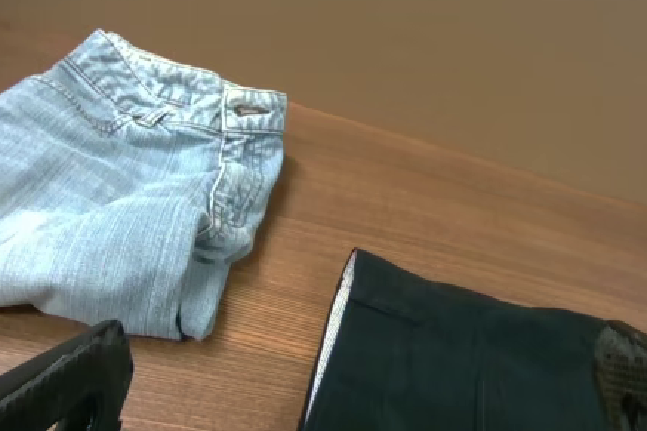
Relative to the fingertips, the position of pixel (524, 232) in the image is higher.
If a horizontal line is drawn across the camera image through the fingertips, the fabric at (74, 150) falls above it.
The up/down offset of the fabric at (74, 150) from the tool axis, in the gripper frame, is 0.066 meters down.
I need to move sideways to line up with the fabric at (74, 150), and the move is 0.214 meters left.
